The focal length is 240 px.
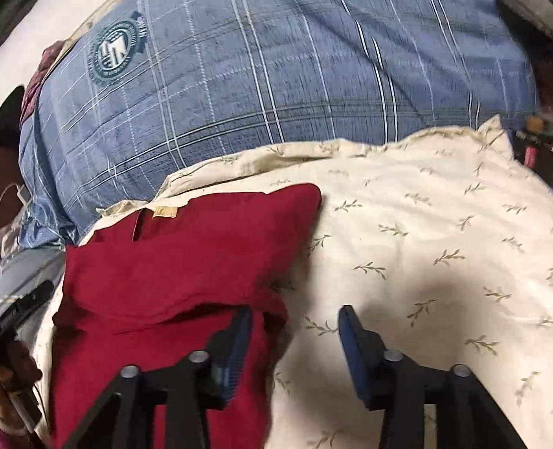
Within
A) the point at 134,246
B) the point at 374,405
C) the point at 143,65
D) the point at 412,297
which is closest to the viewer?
the point at 374,405

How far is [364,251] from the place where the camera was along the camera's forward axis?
0.180 metres

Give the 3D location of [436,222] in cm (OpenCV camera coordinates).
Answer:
(13.7, -0.5, 17.5)

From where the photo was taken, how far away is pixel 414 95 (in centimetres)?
23.9

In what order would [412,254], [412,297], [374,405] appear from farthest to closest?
[412,254]
[412,297]
[374,405]

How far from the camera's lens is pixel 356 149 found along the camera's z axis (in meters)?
0.292

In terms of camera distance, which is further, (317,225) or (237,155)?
(237,155)

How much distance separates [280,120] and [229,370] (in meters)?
0.296

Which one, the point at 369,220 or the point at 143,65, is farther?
the point at 143,65

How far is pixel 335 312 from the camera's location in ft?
0.496

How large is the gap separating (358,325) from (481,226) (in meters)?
0.161

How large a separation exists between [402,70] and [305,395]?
0.346 meters

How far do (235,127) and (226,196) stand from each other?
101mm

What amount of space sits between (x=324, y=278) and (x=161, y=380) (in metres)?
0.136

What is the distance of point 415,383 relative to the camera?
0.054 meters

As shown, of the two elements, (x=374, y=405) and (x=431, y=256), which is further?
(x=431, y=256)

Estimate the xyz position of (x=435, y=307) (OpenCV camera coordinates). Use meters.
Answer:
(0.105, 0.053, 0.127)

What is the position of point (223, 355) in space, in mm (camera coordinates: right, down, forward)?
(-20, 47, 76)

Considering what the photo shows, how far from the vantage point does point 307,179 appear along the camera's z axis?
0.280m

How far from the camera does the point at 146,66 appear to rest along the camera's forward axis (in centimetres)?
28.4

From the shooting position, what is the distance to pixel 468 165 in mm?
206

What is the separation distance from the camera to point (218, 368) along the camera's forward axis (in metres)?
0.070

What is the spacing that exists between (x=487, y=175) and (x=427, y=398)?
9.92 inches
